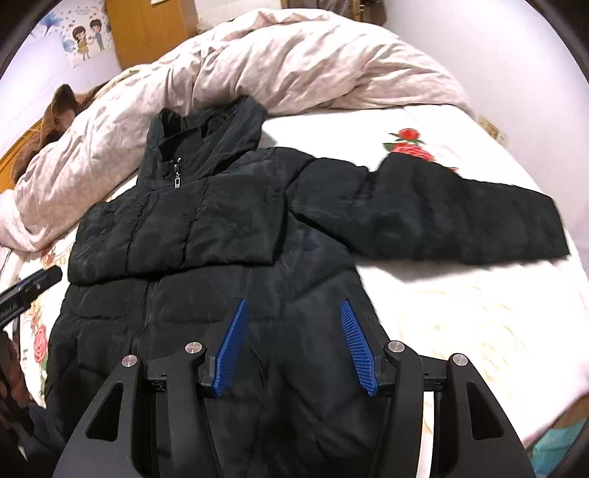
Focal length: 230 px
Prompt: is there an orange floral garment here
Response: no

Prompt: The zip at x=148, y=315 closer than the point at x=260, y=130?
Response: yes

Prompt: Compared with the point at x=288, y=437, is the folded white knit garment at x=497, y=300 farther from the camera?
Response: no folded white knit garment in this image

Prompt: If you measured straight from the point at x=99, y=246 to the point at x=307, y=58 with a ruler, what would you get?
Response: 56.3 centimetres

